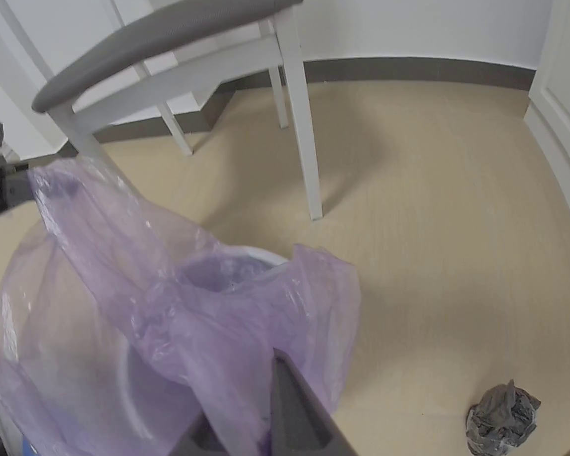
### Pixel [436, 397] to pixel [418, 129], how far (millimetres)? Roughly is fine.
654mm

### Would you say pixel [405, 8] lies more than 470mm from where the camera is?
yes

### Which of pixel [440, 52] and pixel [436, 397] is at the greater distance from the camera?
pixel [440, 52]

### I want the depth gap: how far behind pixel [377, 216] is pixel [214, 169] (millimetres)? Roughly is fine.
182mm

### Measure the straight-line distance from pixel [440, 52] to pixel [125, 4]. In millimetres, please. Roughly is fine.
987mm

### how far pixel [405, 8] from pixel [214, 169]
In millimetres, please. Roughly is fine.
795mm

### From this vantage point, how far off is pixel [125, 4] (millimetres)? Roughly is fine.
457mm

